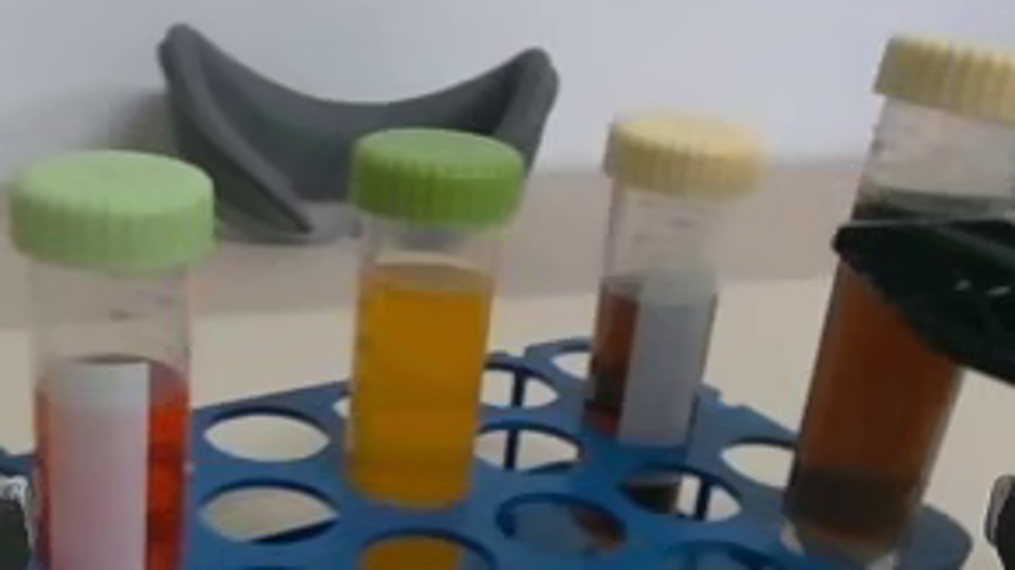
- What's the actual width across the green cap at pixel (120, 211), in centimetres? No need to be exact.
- 3 centimetres
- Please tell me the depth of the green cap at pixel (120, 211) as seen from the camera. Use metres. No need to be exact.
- 0.22 metres
